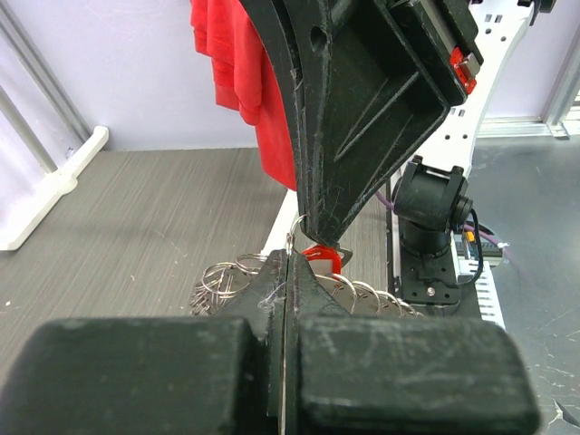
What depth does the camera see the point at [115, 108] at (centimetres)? Looks like 80.8 centimetres.
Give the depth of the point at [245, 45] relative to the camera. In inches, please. Close to 13.0 inches.
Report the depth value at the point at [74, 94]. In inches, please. That's 31.3 inches.
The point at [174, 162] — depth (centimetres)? 75.5 centimetres from the camera.
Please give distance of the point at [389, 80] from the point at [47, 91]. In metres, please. They're about 0.875 metres apart.
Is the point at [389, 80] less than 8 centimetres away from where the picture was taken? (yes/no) No
